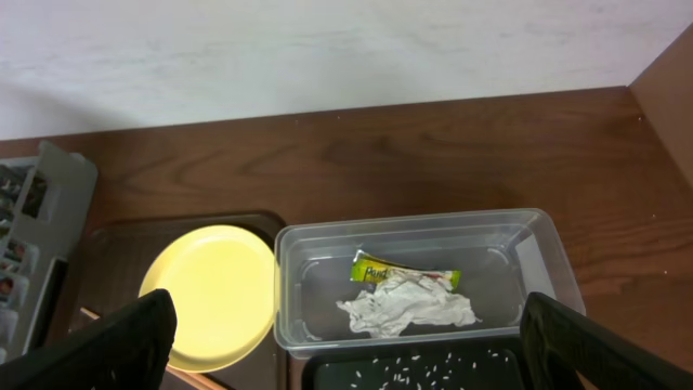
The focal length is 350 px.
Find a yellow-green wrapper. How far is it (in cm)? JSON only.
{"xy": [371, 269], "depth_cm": 46.8}
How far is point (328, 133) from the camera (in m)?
0.60
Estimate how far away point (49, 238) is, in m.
0.46
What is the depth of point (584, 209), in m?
0.52
